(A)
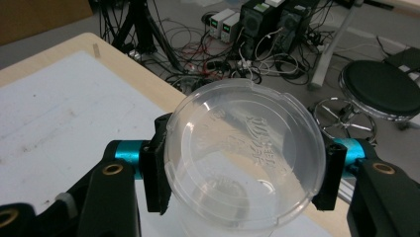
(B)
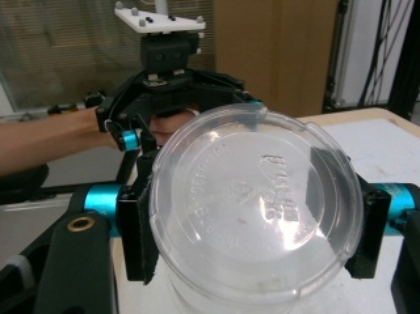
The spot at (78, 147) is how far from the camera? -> 0.39 meters
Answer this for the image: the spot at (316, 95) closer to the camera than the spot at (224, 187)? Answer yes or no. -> No
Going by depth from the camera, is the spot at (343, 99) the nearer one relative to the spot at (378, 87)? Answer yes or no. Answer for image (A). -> No
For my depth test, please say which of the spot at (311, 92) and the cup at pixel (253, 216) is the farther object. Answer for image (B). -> The spot at (311, 92)
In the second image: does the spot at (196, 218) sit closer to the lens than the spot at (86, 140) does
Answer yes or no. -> Yes
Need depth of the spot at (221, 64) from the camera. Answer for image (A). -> 1.52 meters
